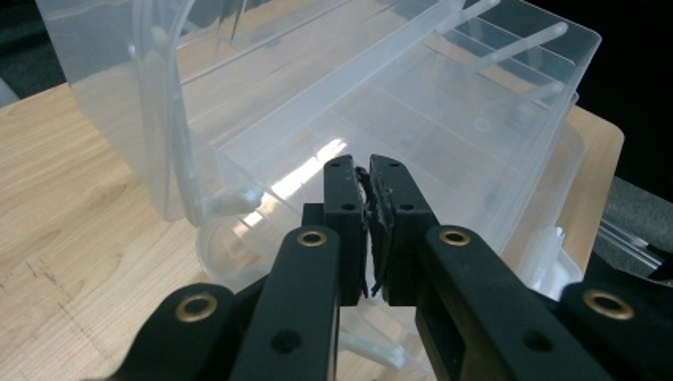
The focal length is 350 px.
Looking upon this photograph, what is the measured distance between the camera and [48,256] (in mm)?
291

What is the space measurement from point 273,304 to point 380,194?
5.0 centimetres

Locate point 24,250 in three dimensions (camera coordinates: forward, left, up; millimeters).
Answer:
(291, 265, -51)

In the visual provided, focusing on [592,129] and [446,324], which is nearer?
[446,324]

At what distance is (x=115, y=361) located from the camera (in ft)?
0.828

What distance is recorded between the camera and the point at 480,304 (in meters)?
0.057

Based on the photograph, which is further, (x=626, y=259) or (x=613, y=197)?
(x=613, y=197)

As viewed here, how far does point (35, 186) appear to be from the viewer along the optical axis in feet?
1.075

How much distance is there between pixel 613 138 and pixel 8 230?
73.6 cm

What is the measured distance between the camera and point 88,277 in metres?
0.285

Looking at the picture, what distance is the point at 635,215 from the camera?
1306 mm

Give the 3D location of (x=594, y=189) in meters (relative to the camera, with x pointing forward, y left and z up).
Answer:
(0.435, -0.328, 0.001)

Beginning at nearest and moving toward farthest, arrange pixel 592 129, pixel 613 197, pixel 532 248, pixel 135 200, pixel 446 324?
pixel 446 324, pixel 532 248, pixel 135 200, pixel 592 129, pixel 613 197

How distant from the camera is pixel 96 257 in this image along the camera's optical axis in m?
0.295

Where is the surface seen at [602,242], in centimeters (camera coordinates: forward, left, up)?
(121.0, -94.2, -18.2)

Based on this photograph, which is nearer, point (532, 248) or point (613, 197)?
point (532, 248)

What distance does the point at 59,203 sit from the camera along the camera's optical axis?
12.60 inches

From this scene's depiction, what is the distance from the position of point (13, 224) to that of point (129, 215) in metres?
0.093

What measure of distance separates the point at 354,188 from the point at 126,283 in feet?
0.892

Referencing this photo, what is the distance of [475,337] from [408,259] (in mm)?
32

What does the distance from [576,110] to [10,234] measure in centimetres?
72.5

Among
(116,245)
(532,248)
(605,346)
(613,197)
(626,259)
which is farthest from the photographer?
(613,197)

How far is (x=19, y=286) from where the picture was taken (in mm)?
274
